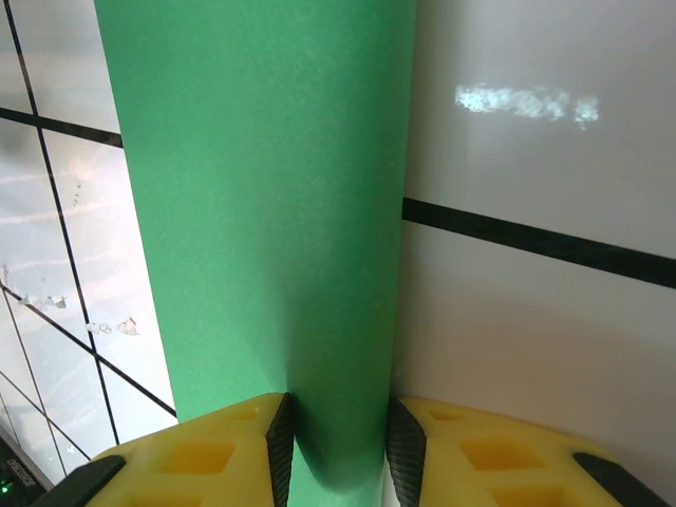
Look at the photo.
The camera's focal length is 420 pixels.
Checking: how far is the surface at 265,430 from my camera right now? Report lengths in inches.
2.9 inches
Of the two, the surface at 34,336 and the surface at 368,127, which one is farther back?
The surface at 34,336
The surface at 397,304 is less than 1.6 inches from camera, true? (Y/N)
N
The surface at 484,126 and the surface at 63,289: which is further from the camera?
The surface at 63,289
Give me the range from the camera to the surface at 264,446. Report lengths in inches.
2.7 inches
